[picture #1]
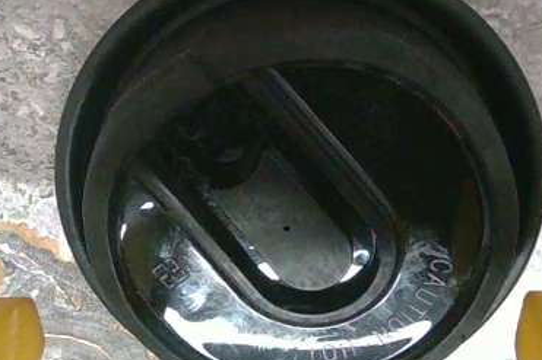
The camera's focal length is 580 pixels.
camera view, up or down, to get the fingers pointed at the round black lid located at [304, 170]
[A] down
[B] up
[B] up

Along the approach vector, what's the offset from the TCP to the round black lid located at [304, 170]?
0.5 in

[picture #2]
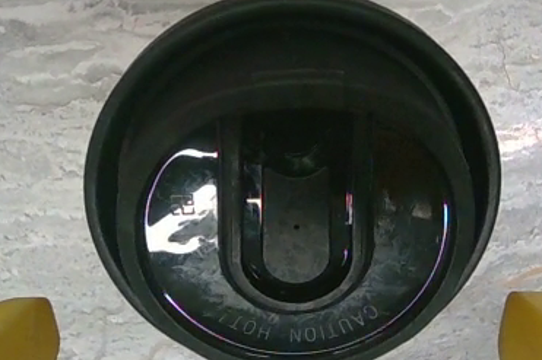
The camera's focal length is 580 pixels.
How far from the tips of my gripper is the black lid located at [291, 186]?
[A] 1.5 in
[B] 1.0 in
[B] 1.0 in

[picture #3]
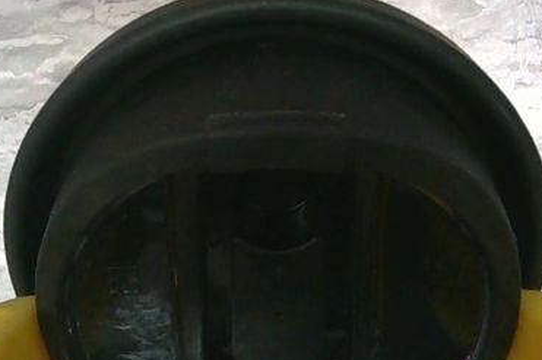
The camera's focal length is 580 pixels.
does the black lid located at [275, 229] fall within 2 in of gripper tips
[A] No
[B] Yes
[B] Yes

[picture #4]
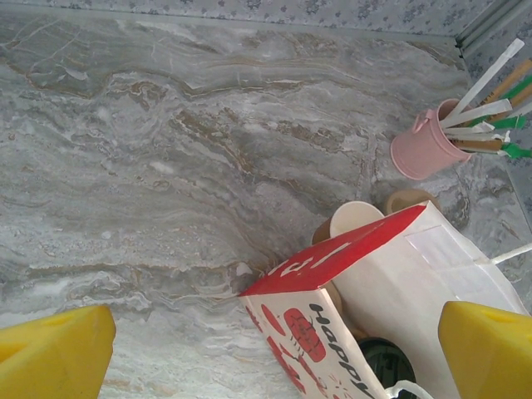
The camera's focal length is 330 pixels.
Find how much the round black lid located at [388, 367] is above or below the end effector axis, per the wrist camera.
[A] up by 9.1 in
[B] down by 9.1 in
[B] down by 9.1 in

